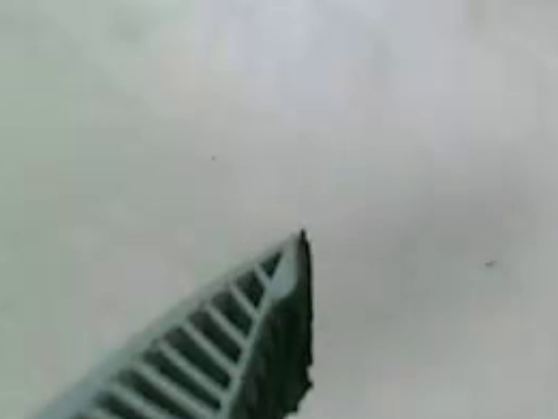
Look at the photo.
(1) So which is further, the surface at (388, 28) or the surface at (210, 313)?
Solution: surface at (388, 28)
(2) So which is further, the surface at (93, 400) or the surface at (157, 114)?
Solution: surface at (157, 114)
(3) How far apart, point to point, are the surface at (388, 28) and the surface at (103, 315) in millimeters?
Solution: 79
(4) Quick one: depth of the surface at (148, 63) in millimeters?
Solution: 200
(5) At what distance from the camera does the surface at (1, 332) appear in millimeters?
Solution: 203
